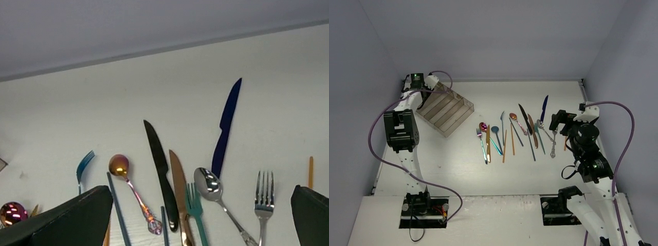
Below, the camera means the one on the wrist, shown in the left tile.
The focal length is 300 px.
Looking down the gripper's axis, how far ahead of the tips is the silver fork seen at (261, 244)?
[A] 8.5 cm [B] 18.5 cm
A
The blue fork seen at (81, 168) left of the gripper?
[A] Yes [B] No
A
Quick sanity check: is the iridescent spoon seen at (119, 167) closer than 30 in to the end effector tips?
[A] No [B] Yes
B
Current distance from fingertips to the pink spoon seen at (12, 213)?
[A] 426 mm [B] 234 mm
A
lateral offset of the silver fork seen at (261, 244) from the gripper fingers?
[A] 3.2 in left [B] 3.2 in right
B
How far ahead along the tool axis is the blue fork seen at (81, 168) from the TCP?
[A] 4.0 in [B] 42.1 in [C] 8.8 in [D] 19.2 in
C
